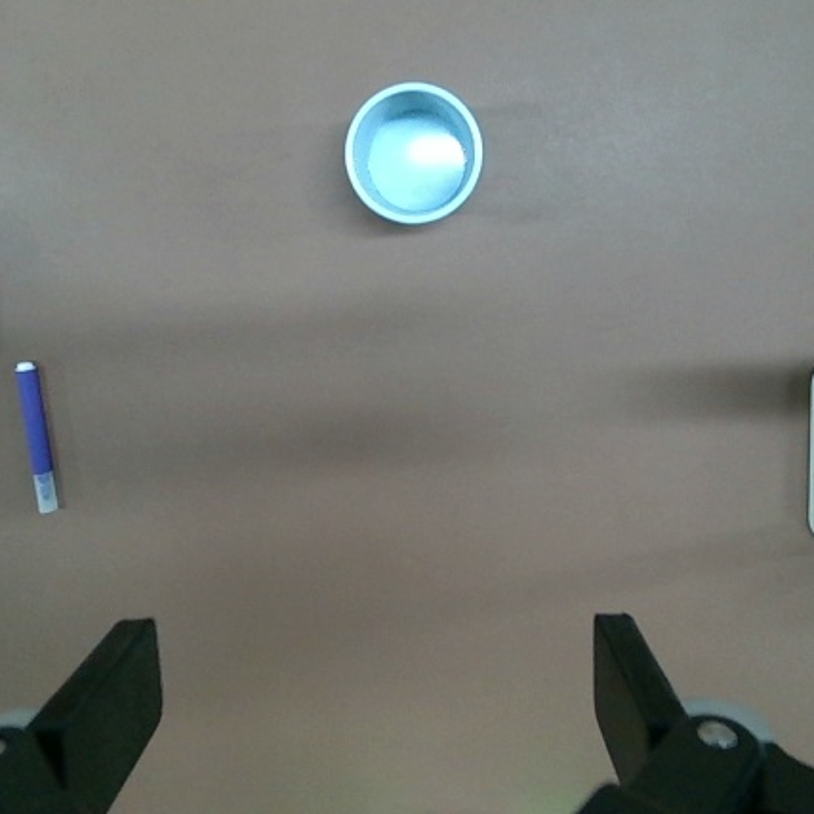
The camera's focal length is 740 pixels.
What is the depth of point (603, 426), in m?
0.61
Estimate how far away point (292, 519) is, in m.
0.64
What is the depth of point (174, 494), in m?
0.64
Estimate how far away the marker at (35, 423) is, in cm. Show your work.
Physical size ~ 13.4 cm
Endpoints: (25, 362), (50, 512)
Size in pixels = sqrt((50 - 25)**2 + (512 - 362)**2) = 152 px
Distance from the camera = focal length * physical size / size in pixels = 740 * 13.4 / 152 = 65.2 cm
